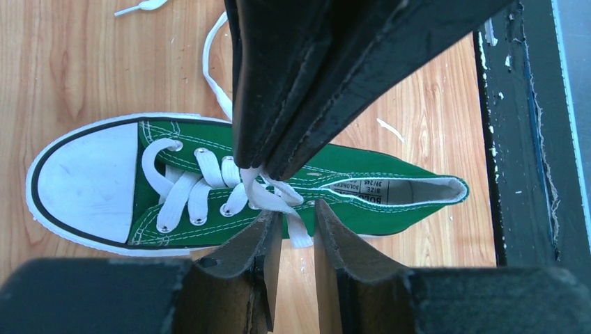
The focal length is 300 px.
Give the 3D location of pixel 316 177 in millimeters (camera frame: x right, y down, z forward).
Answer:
(9, 4, 179)

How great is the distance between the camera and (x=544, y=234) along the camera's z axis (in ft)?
1.026

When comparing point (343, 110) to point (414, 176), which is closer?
point (343, 110)

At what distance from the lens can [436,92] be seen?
29.7 centimetres

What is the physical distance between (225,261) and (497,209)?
12.40 inches

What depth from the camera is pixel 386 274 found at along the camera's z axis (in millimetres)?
67

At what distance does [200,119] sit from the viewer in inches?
7.91

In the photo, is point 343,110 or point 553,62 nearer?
point 343,110

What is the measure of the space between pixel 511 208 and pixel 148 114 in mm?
342

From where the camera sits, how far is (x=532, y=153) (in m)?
0.324

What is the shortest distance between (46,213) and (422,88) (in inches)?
12.00

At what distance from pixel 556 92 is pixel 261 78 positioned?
0.432 m

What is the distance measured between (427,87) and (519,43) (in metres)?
0.148

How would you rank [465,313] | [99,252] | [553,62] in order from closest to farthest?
[465,313], [99,252], [553,62]

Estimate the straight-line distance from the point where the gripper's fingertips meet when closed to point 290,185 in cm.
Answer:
2.4

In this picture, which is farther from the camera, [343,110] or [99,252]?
[99,252]

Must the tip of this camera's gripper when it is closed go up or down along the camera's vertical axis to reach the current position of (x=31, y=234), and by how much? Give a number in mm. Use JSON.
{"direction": "down", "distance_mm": 23}

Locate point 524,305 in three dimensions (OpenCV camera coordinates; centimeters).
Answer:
(2.4, 1.5, 3.2)

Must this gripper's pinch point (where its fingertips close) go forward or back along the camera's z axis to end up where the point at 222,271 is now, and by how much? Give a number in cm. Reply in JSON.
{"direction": "back", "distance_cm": 8.3}

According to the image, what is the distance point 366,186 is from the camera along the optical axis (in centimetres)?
19.8

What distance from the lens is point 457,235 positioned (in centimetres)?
28.3

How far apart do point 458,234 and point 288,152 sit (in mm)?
275

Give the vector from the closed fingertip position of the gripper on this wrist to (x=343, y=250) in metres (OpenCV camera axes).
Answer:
(0.014, 0.006, -0.063)

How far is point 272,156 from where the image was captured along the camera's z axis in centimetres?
6.8

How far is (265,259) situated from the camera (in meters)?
0.078

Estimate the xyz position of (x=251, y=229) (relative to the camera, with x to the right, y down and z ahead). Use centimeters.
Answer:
(-1.7, 2.0, 10.4)

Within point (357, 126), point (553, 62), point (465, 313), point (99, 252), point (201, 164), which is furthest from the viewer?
point (553, 62)
